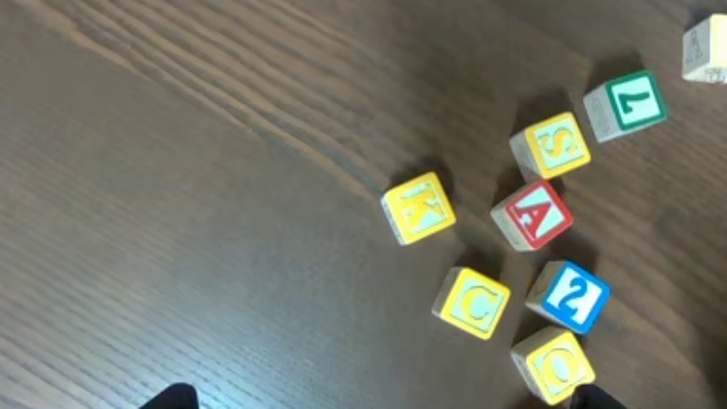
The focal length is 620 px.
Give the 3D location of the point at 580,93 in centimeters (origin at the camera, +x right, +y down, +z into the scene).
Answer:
(13.2, -6.7, 37.1)

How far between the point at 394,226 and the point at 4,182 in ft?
0.721

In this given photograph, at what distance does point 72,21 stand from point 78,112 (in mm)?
54

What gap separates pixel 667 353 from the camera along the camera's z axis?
35.9 cm

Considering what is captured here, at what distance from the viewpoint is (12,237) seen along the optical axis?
34.5 cm

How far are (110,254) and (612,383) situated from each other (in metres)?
0.297

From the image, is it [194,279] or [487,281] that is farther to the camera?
[194,279]

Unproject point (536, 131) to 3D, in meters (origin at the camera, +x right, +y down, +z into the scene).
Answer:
(0.095, -0.040, 0.335)

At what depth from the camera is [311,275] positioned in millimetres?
352

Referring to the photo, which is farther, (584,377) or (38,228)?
(38,228)

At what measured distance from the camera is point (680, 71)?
0.376m

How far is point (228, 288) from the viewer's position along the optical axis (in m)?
0.349

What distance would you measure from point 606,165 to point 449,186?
0.319ft

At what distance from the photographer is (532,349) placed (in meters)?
0.330

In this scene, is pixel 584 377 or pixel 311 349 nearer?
pixel 584 377

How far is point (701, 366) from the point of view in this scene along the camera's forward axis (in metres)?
0.359

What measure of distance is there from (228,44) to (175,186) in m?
0.088

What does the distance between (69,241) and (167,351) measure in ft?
0.271

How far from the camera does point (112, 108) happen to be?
35.4 centimetres

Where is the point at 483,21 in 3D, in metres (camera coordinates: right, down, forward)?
(0.073, -0.111, 0.372)

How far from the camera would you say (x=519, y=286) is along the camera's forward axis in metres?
0.358
